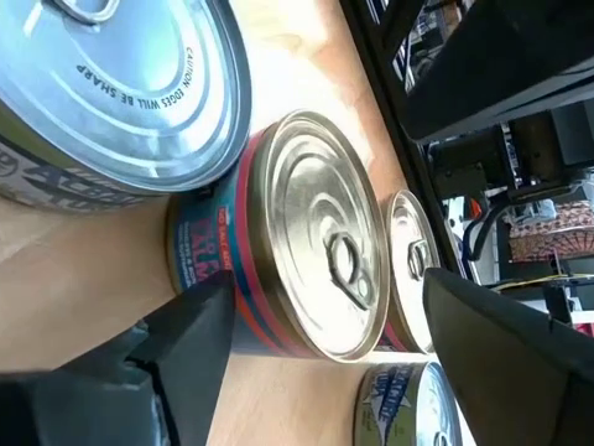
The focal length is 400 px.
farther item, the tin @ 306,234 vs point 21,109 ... tin @ 306,234
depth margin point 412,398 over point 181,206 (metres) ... 0.077
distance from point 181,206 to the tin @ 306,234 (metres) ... 0.040
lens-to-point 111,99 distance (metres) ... 0.089
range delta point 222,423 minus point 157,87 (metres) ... 0.029
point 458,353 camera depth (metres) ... 0.089
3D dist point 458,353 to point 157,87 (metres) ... 0.095
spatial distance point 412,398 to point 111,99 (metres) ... 0.190
